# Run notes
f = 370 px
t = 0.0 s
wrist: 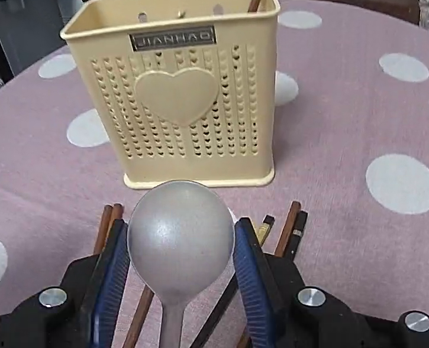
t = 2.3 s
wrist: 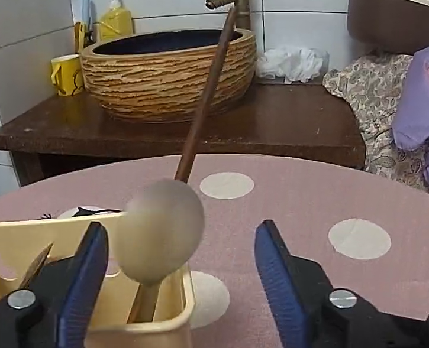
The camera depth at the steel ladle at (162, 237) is 11.7 centimeters.
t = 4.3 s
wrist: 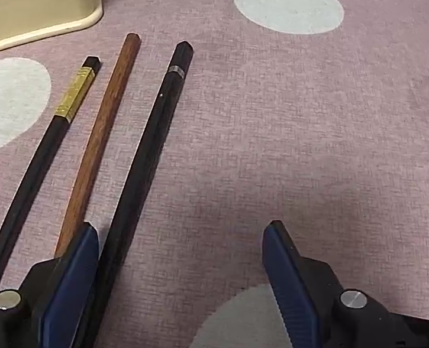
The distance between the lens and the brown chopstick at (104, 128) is 15.1 centimeters.
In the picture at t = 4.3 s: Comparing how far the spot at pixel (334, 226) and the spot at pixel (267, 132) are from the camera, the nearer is the spot at pixel (334, 226).
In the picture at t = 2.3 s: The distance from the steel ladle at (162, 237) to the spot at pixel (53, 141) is 63.9 centimeters.
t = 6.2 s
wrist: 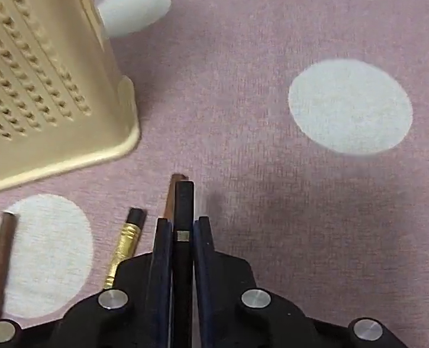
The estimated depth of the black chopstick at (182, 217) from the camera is 12.1 centimeters.
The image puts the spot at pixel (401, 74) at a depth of 19.2 centimeters.
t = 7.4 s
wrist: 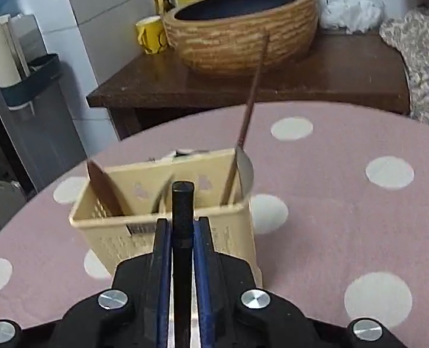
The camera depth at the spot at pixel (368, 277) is 34.5 centimeters.
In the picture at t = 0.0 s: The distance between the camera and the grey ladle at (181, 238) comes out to 11.7 centimeters.
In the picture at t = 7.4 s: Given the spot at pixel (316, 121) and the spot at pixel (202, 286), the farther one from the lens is the spot at pixel (316, 121).
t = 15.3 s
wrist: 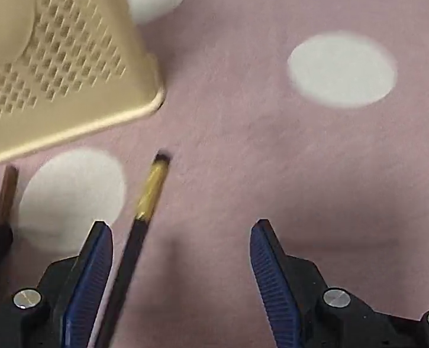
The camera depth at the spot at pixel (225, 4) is 27.6 centimeters.
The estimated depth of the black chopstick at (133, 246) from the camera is 17.3 centimeters.
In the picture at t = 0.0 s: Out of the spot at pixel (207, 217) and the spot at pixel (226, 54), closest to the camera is the spot at pixel (207, 217).
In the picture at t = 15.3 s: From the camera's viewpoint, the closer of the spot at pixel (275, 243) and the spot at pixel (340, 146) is the spot at pixel (275, 243).
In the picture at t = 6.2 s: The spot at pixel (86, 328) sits 6.8 centimeters from the camera.
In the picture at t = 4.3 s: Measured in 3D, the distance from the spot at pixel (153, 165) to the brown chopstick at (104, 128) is 2.8 centimeters.
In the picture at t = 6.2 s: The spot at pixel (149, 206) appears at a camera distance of 17.1 centimeters.
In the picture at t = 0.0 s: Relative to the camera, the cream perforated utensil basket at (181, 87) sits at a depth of 23.4 centimeters.
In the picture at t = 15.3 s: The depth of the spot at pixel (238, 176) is 18.9 centimeters.
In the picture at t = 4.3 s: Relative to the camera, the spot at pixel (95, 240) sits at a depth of 11.1 centimeters.
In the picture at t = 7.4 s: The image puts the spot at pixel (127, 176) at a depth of 32.1 centimeters.
